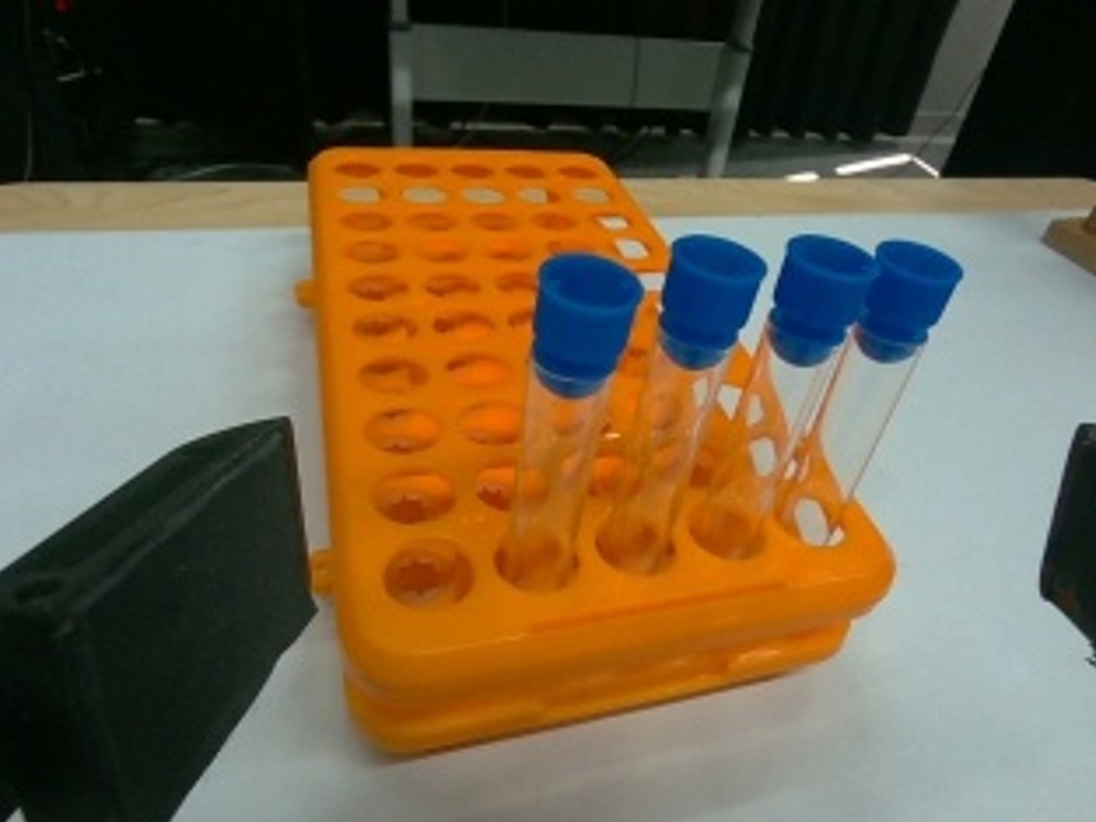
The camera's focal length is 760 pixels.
To place the orange tube rack near (x=484, y=659) at the test tube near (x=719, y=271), the robot would have to move it horizontally to the right in the image.
The way the orange tube rack near (x=484, y=659) must go, vertically in the frame, to land at the test tube is up.
